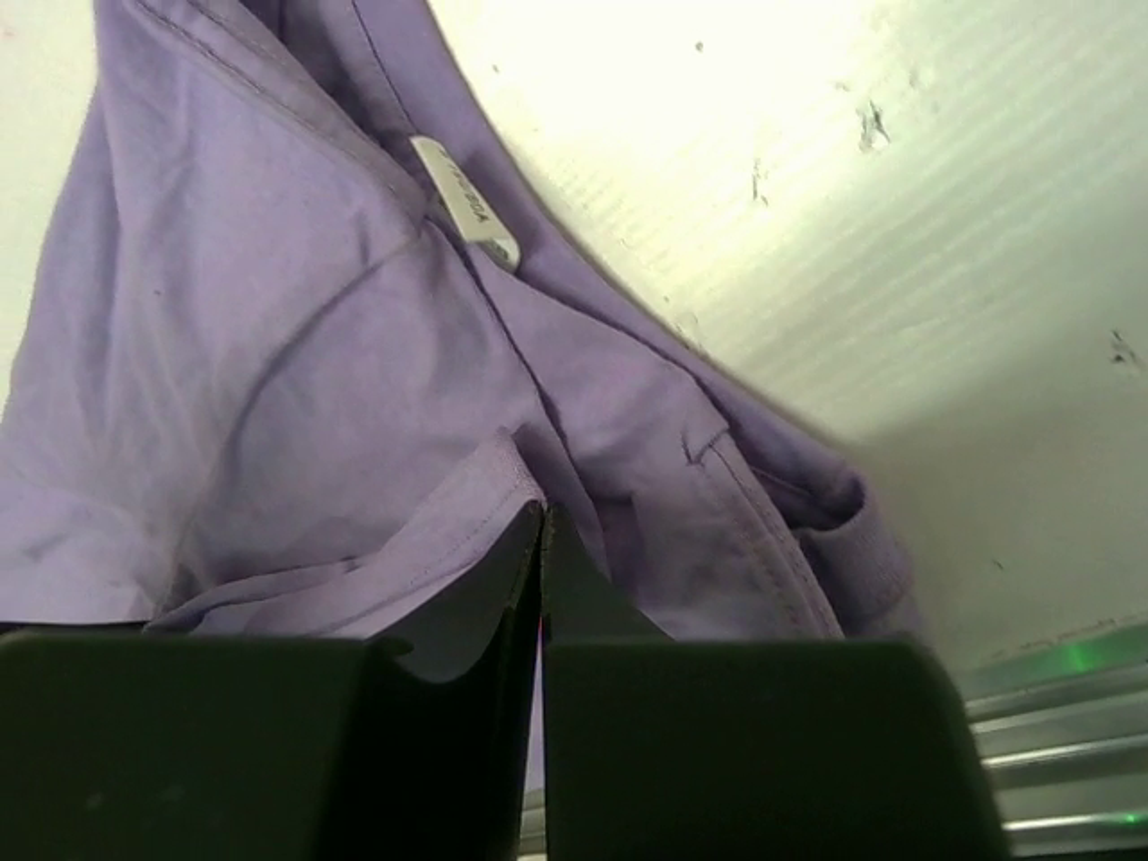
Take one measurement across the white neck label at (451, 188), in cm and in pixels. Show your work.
Real size ~ 3.4 cm
Endpoints: (413, 137), (514, 272)
Apparent size = sqrt((514 - 413)**2 + (272 - 137)**2) = 169 px
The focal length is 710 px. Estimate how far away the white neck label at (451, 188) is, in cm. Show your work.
Depth = focal length * real size / apparent size = 710 * 3.4 / 169 = 14.3 cm
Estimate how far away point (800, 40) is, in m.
0.116
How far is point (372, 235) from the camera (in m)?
0.155
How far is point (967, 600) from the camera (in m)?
0.143
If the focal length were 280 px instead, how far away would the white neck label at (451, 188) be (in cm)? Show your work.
Depth = focal length * real size / apparent size = 280 * 3.4 / 169 = 5.6 cm
